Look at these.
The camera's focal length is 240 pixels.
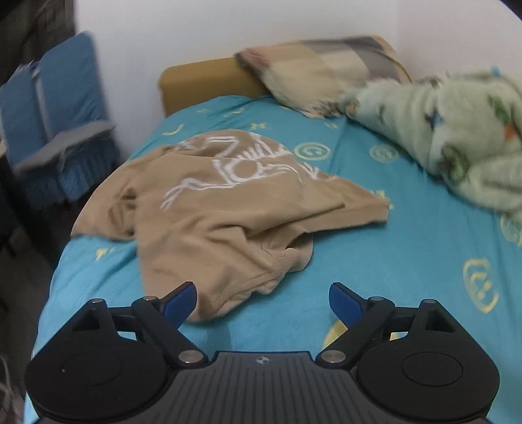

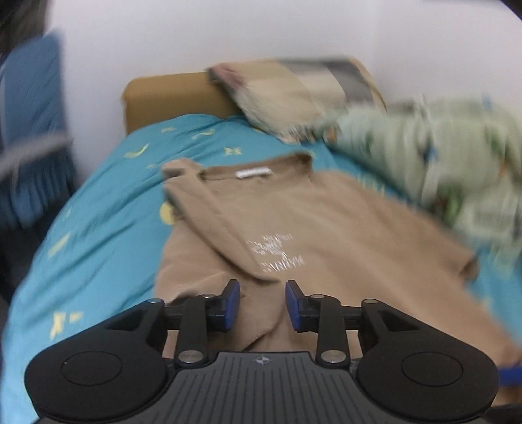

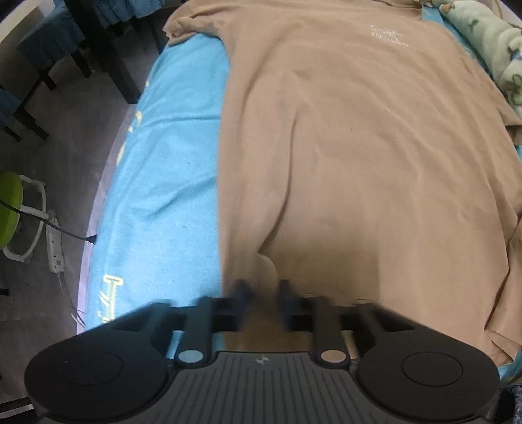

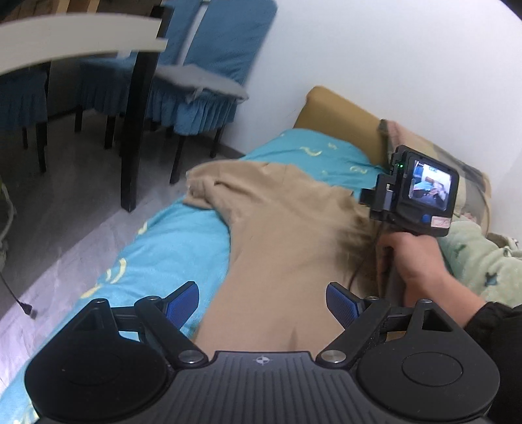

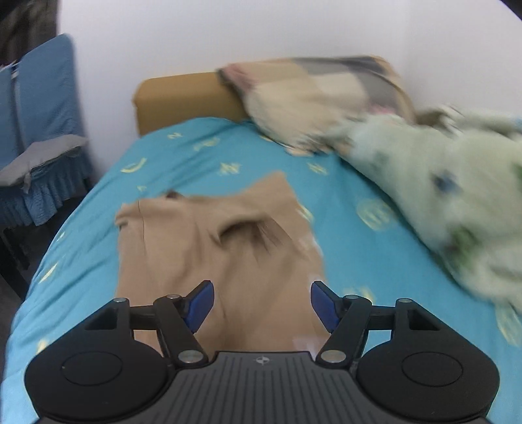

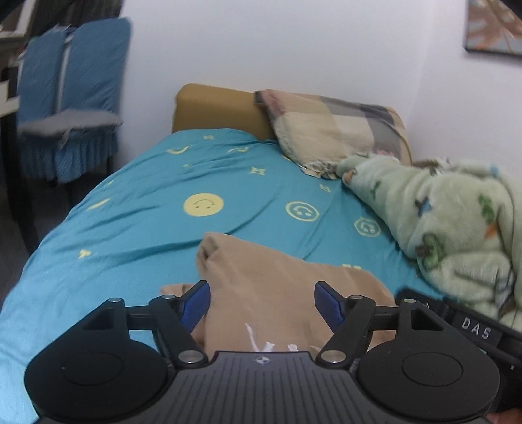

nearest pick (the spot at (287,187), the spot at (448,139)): spot at (287,187)
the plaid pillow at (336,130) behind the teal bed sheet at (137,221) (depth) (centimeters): 46
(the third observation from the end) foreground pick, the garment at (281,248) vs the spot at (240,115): garment at (281,248)
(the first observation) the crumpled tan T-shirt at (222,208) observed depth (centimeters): 21
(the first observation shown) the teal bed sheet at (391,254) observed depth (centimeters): 24
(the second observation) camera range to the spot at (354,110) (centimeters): 54
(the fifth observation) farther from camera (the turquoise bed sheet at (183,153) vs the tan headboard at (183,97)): tan headboard
